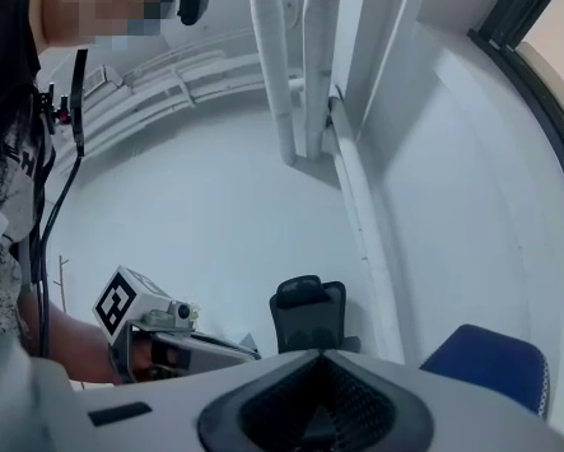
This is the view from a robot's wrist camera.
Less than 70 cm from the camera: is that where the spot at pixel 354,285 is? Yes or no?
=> No.
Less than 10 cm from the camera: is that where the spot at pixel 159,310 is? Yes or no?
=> No.
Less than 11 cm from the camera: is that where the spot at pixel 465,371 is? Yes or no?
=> No.
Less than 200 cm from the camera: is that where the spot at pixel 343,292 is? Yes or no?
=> Yes.
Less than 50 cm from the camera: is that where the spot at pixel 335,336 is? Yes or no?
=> No.
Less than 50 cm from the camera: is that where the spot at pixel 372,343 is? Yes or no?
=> No.
